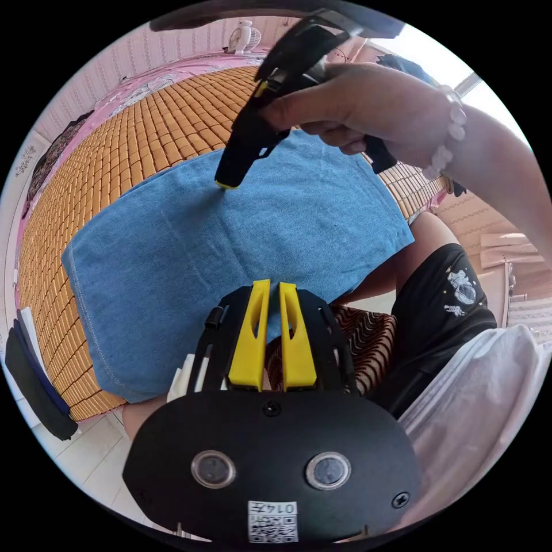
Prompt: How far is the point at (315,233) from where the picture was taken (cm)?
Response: 21 centimeters

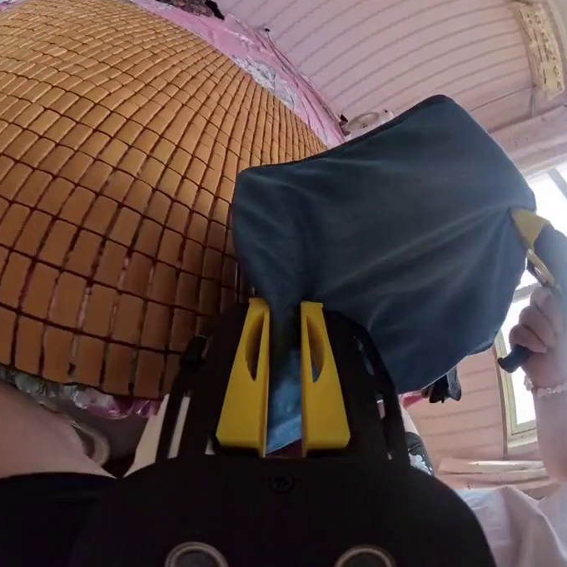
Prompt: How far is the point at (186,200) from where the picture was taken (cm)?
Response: 27 centimeters

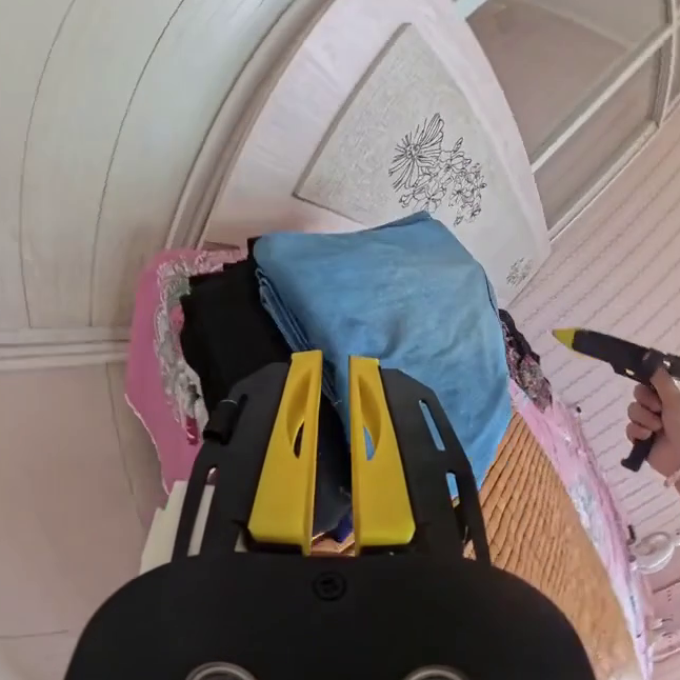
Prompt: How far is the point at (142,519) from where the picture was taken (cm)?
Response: 55 centimeters

